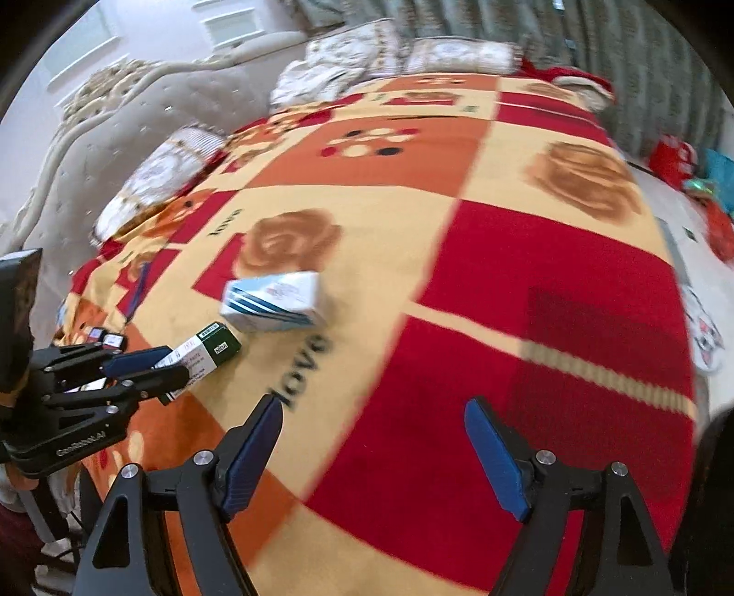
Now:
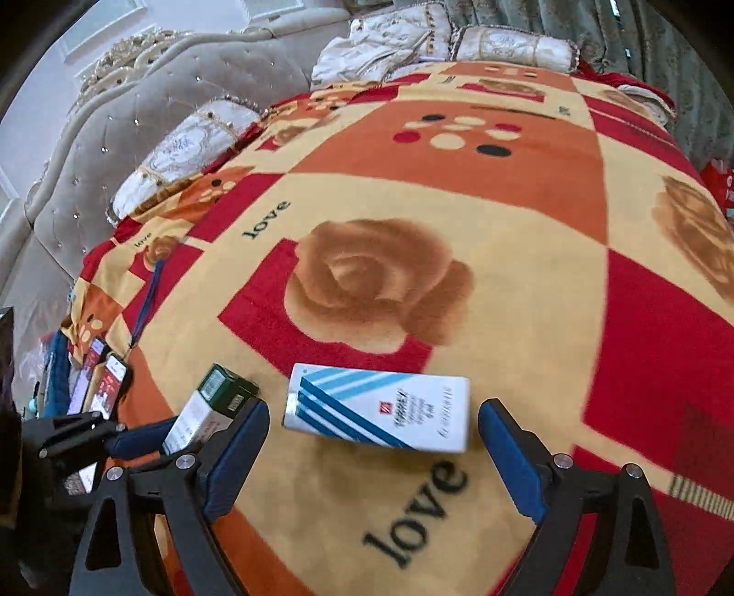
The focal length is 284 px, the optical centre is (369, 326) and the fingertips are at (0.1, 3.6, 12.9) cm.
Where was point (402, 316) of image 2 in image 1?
[298, 260]
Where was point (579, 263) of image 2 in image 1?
[426, 211]
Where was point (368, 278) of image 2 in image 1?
[284, 244]
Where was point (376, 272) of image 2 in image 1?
[289, 240]
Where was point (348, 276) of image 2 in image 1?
[272, 246]
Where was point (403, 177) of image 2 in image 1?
[317, 181]
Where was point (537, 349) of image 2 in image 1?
[380, 264]
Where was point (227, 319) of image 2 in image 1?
[197, 287]
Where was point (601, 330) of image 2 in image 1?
[437, 248]
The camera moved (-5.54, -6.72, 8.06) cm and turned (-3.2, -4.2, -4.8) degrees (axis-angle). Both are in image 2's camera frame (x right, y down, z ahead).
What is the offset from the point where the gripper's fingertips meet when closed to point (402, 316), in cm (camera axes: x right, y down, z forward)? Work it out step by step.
Match in image 1: (298, 260)
Lens distortion: small
Without the rotation = (298, 260) rotated by (3.2, 4.2, 4.8) degrees = (325, 239)
Shift in x = 325 - 402 = -77 px
Pixels from centre = 325 - 369 = -44 px
Depth = (focal length × move right - pixels from centre × move ahead) / shift = (284 × (-5.54) - (-44) × 8.06) / (-77) = (-1573.36 - (-354.64)) / (-77) = -1218.72 / (-77) = 15.8 cm
Right of the camera = (x - centre x) × depth / focal length = (402 - 369) × 15.8 / 284 = 1.8 cm
Down from the camera = (y - centre y) × depth / focal length = (316 - 326) × 15.8 / 284 = -0.6 cm
From the fingertips = (right, down, depth) - fingertips = (1.8, -0.6, 15.8) - (0.1, 3.6, 12.9) = (1.7, -4.2, 2.9) cm
Would the fingertips close on that exact spot? no
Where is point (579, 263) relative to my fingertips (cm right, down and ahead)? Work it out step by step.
Match in image 1: (426, 211)
Lens distortion: too large to triangulate
Depth by eye ≈ 13.7 cm
Right of the camera ≈ 13.0 cm
Down from the camera ≈ -3.9 cm
From the fingertips = (right, down, depth) - fingertips = (13.0, -3.9, 13.7) - (0.1, 3.6, 12.9) = (12.9, -7.5, 0.8) cm
Would the fingertips close on that exact spot? no
